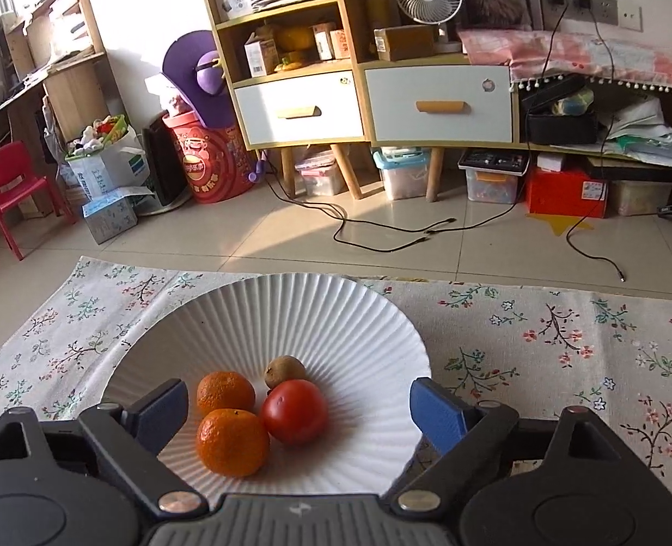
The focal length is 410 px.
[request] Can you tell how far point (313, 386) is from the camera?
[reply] 22.2 cm
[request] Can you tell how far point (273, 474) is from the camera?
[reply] 20.1 cm
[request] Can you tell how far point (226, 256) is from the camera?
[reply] 106.7 cm
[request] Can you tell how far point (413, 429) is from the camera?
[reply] 18.5 cm
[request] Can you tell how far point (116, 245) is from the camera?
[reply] 126.5 cm
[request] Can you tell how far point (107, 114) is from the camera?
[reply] 154.8 cm
